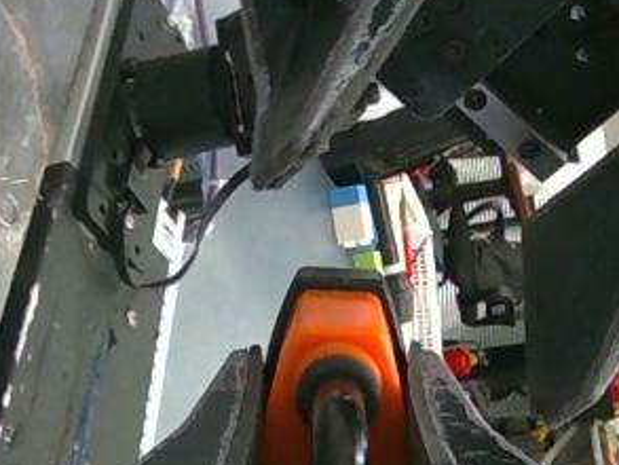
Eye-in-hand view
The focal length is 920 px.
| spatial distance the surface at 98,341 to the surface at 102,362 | 1.2 cm. |
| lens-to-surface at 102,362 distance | 49.5 cm. |
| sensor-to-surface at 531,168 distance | 23.8 cm. |
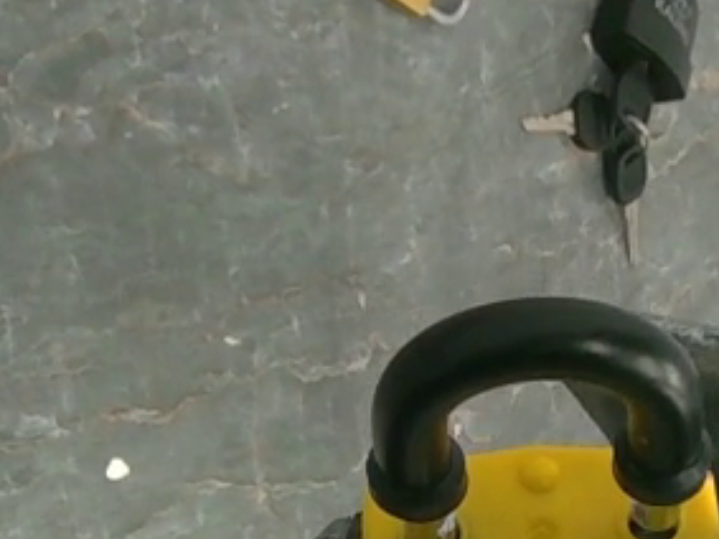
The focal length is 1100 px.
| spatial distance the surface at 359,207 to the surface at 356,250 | 1.5 cm. |
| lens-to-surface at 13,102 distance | 31.3 cm. |
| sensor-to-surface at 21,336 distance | 31.6 cm. |
